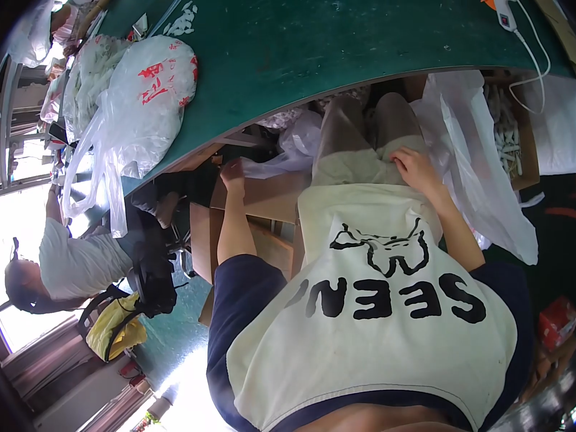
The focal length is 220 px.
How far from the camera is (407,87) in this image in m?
0.810

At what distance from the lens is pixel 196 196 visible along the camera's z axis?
1.456 meters

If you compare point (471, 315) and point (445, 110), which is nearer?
point (471, 315)

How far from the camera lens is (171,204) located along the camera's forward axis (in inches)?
50.36

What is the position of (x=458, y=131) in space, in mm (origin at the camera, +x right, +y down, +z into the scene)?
(357, -182, 341)

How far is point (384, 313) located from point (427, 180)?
0.996ft

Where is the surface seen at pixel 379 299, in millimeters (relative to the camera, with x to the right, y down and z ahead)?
(82, 76, 179)

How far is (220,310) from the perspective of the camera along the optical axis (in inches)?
9.97

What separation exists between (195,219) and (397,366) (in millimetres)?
1054

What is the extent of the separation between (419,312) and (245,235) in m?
0.333

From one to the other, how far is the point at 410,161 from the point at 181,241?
1.274 metres

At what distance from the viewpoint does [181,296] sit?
5.304 ft

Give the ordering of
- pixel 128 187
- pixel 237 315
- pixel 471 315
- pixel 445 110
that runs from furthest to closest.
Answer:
pixel 128 187 → pixel 445 110 → pixel 237 315 → pixel 471 315

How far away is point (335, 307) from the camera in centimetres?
18.8

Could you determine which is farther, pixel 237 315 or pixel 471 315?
pixel 237 315

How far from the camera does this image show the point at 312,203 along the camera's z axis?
498 millimetres

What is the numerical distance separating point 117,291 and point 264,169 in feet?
3.274

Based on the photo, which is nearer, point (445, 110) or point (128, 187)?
point (445, 110)

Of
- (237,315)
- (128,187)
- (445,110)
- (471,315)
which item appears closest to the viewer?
(471,315)

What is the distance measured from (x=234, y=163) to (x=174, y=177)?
3.151 feet

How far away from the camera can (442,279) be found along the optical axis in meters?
0.175

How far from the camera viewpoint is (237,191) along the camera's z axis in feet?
1.729

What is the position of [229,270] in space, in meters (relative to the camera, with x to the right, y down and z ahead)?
(-0.091, 0.084, 0.329)
